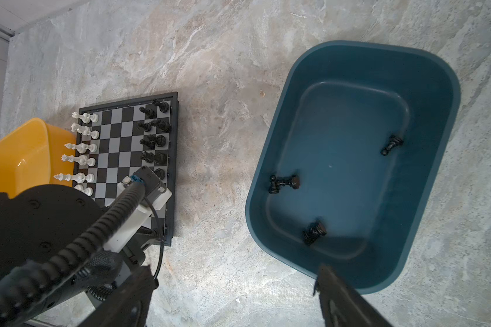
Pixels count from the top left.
How far is the small black-and-grey checked chessboard from where the picture was taken?
(A) 165 mm (B) 373 mm (C) 562 mm (D) 248 mm
(B) 373 mm
Longest side of the dark teal plastic tray — how long?
(A) 131 mm (B) 69 mm (C) 247 mm
(C) 247 mm
